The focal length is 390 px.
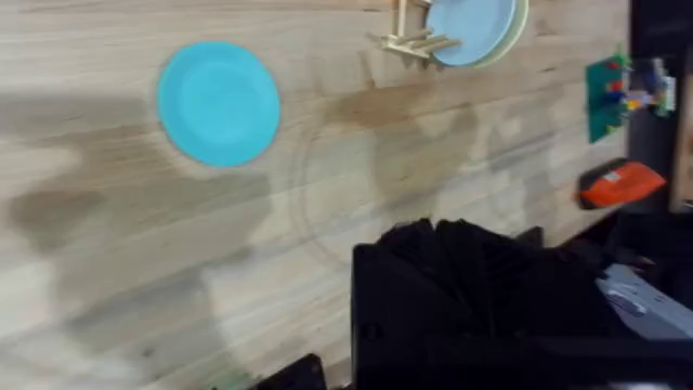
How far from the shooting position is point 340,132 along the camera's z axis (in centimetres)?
46.2

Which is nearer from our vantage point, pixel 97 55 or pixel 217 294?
pixel 97 55

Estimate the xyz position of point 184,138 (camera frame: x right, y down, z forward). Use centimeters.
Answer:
(-14.5, -5.5, 35.9)

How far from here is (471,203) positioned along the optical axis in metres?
0.617

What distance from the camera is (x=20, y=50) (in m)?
0.293

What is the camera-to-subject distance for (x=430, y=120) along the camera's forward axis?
54.6 cm

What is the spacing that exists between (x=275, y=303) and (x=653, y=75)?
846 mm

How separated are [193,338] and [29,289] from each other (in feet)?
0.463

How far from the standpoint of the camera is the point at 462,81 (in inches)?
22.68

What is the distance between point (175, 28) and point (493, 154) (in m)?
0.491

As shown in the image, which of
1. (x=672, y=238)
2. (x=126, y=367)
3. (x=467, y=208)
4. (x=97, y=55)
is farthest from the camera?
(x=672, y=238)

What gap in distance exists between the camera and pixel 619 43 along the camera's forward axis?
33.52 inches

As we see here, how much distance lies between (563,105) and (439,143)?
35.0 cm

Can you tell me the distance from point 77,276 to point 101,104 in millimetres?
143

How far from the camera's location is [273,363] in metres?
0.439

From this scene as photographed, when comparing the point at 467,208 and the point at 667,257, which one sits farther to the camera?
the point at 667,257

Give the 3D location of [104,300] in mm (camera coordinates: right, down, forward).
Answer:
(-205, 87, 338)

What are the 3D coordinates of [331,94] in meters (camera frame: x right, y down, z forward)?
(-0.013, -0.119, 0.450)

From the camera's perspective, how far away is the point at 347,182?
0.474 meters

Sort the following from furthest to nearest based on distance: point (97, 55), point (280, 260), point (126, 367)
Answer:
point (280, 260) > point (126, 367) > point (97, 55)

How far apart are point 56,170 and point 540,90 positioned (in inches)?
28.06

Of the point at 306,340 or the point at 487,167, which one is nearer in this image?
the point at 306,340

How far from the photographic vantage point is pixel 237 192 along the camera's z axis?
398mm
